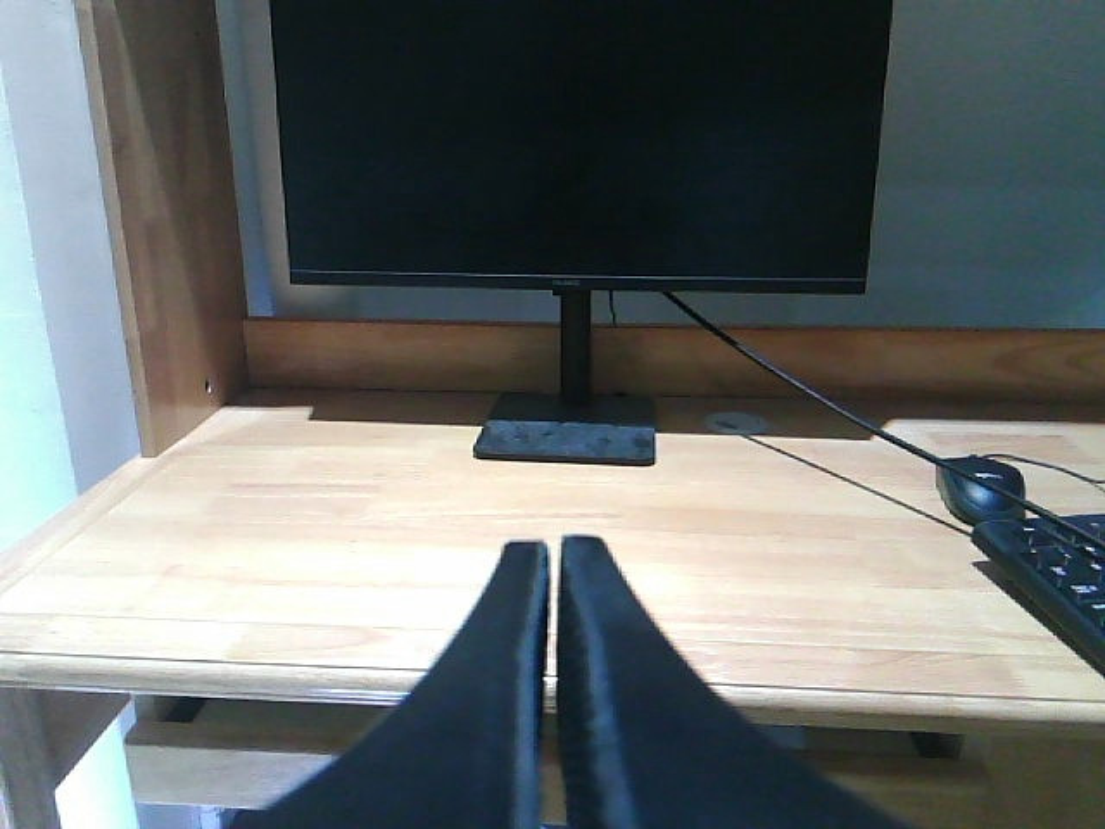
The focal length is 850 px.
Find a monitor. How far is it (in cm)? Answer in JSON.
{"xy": [579, 140], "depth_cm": 73.1}
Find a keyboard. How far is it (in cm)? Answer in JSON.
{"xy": [1054, 579], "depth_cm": 53.7}
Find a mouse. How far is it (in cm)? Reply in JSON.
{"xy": [979, 489], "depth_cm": 68.1}
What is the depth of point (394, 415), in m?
0.896
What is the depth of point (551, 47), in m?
0.718
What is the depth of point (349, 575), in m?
0.584
